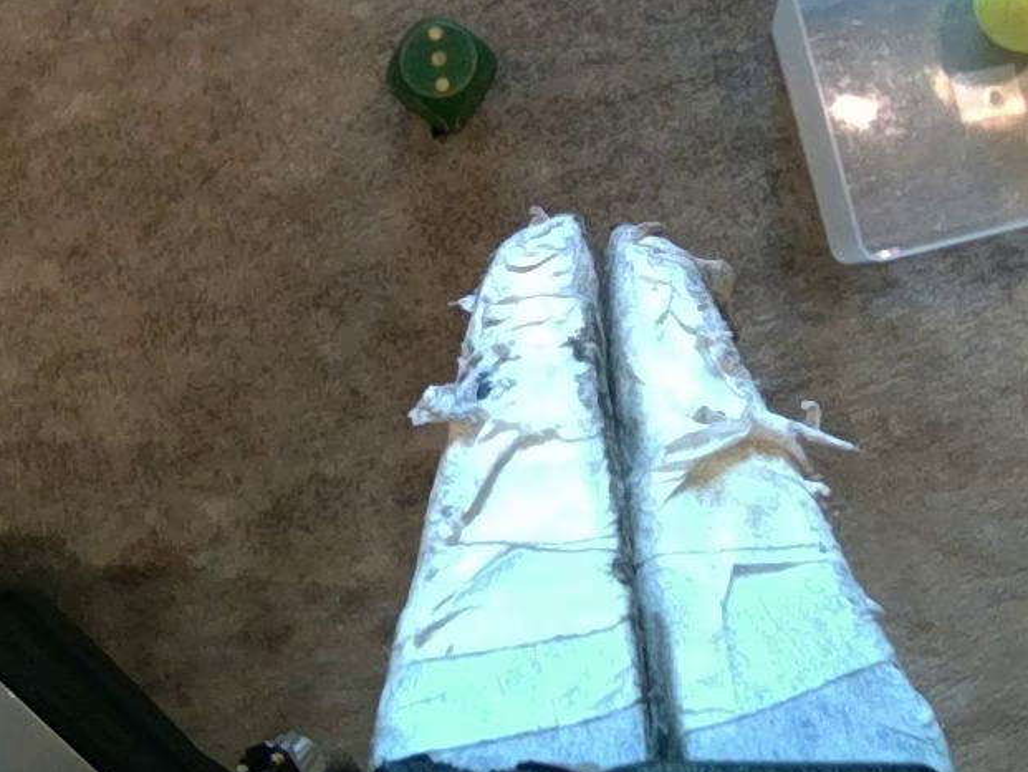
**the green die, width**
5.6cm

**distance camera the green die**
61.5cm

